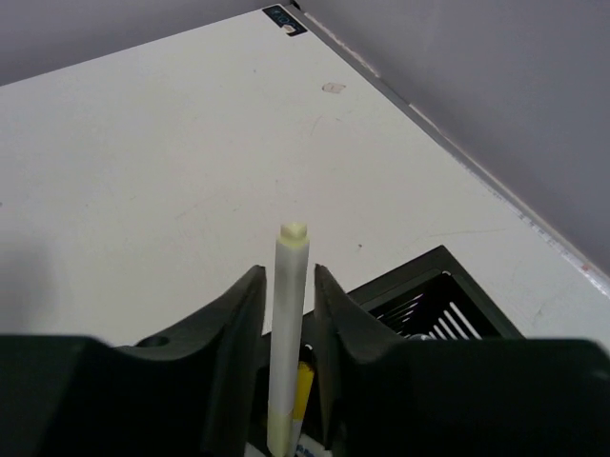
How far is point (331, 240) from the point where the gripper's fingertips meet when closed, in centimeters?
24.0

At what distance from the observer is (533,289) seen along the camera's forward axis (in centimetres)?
35.1

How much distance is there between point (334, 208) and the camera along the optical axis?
0.410 metres

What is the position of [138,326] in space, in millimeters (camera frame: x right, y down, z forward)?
(-152, 84, 338)

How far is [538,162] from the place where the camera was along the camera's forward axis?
15.50 inches

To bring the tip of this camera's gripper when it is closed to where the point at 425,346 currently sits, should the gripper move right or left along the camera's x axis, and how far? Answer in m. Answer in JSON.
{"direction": "right", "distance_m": 0.017}

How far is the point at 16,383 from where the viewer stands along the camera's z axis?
0.104ft

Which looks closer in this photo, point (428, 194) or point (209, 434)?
point (209, 434)

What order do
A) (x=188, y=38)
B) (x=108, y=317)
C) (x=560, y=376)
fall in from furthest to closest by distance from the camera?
(x=188, y=38) > (x=108, y=317) > (x=560, y=376)

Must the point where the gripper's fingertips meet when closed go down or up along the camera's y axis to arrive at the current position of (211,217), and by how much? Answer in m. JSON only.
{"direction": "up", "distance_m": 0.035}

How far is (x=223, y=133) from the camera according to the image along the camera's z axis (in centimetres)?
48.3

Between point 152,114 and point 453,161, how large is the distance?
0.400 m

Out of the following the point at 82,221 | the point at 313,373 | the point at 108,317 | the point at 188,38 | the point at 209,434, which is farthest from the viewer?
the point at 188,38

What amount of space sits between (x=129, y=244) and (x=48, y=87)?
346mm

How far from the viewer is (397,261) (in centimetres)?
37.1

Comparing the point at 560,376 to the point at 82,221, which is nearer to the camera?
the point at 560,376

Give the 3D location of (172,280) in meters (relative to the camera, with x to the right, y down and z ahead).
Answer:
(-0.130, 0.045, 0.364)

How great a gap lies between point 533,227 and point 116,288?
435 millimetres

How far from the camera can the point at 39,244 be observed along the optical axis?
1.282 feet

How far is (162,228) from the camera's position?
39.9 centimetres

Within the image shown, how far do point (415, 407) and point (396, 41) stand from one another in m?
0.562

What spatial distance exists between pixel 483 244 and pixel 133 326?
0.349 meters

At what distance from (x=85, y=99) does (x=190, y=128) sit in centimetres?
17.8

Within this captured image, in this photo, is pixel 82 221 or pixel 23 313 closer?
pixel 23 313

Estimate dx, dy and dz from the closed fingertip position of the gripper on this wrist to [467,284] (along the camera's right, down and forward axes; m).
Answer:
(0.099, 0.012, 0.064)

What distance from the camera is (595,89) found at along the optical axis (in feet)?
1.032

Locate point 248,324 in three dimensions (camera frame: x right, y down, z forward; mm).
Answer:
(-16, 26, 108)
